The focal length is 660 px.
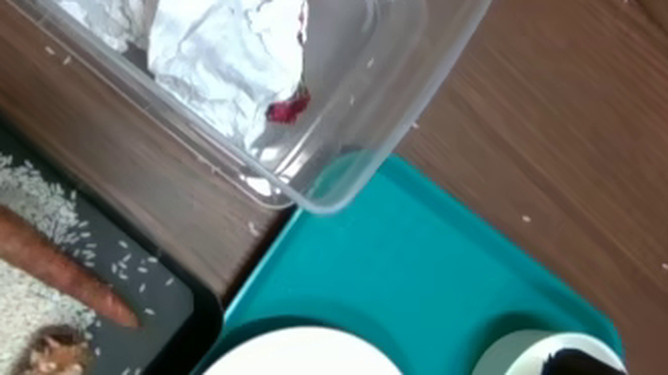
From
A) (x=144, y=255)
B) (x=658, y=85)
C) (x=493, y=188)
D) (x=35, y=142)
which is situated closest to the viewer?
(x=35, y=142)

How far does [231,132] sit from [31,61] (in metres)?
0.133

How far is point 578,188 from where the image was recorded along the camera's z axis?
0.553m

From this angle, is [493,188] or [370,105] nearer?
[370,105]

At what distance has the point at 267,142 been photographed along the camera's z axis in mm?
435

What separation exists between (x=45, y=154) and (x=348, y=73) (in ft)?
0.697

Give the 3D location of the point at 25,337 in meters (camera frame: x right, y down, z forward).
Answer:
(-0.191, 0.094, 0.388)

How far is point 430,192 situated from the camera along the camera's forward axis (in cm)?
48.9

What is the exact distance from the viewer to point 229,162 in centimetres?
43.5

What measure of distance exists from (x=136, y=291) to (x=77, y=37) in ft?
0.549

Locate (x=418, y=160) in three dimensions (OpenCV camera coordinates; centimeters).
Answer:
(5.9, -2.1, 49.5)

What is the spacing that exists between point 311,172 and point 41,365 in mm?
211

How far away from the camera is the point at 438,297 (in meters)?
0.507

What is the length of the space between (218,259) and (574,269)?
0.290m

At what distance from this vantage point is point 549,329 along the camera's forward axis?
0.548 m

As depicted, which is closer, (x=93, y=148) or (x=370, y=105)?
(x=93, y=148)

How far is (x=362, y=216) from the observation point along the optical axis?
0.477 meters

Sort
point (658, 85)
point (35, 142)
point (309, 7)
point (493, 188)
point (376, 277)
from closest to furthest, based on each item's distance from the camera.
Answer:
point (35, 142) < point (309, 7) < point (376, 277) < point (493, 188) < point (658, 85)

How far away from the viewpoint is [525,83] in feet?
1.730

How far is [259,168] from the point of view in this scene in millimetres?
357

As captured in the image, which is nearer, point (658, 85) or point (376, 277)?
point (376, 277)

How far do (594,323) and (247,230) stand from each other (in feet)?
0.964

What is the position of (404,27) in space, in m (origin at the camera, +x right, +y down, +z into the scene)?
(0.048, -0.113, 0.466)
